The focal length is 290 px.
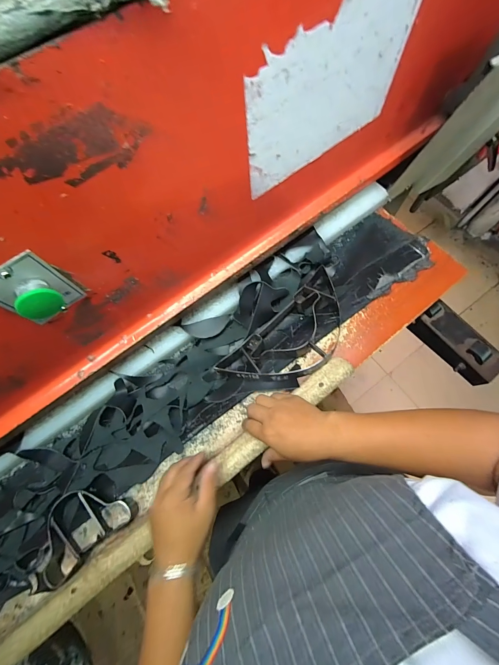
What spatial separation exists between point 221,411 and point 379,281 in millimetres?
369

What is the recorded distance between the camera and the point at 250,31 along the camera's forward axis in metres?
0.236

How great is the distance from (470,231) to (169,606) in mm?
2189

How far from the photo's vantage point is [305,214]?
1.665ft

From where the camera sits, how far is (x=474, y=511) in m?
0.191

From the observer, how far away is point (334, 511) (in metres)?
0.242

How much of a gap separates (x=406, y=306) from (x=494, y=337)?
137.7 cm

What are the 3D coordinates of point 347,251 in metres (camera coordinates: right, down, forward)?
(0.196, -0.162, 0.584)

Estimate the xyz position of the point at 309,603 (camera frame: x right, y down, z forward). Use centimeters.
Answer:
(3.9, 17.4, 18.6)

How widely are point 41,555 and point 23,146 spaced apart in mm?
515

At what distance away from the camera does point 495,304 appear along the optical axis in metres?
1.565

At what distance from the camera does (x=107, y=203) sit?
0.278 m

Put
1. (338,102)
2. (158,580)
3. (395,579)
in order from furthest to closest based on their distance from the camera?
1. (338,102)
2. (158,580)
3. (395,579)

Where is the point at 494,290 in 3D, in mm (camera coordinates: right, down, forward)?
(1344, -232, 1598)

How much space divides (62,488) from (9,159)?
0.458 meters

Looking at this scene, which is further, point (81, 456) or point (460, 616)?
point (81, 456)

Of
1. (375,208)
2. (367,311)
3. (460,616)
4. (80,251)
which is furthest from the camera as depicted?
(375,208)

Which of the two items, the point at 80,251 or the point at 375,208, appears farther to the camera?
the point at 375,208

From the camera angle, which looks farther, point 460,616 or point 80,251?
point 80,251

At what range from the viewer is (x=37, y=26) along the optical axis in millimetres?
164

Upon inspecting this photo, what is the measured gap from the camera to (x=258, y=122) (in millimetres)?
312

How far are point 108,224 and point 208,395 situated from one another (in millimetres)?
301

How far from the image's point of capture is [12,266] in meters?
0.263
